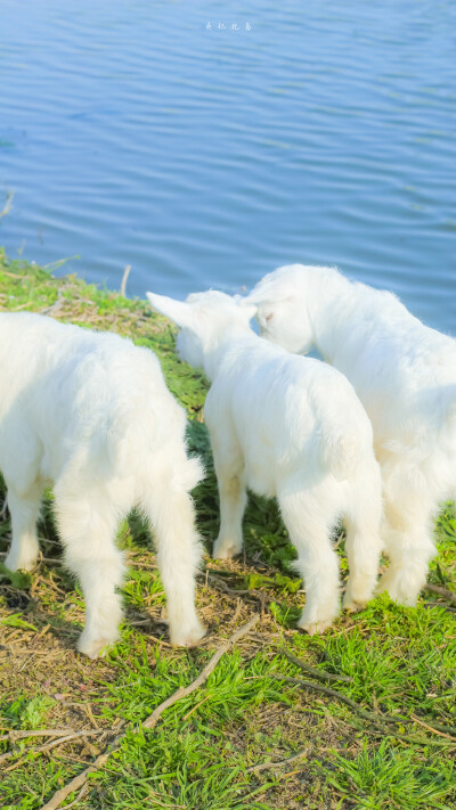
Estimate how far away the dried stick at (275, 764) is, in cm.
393.0
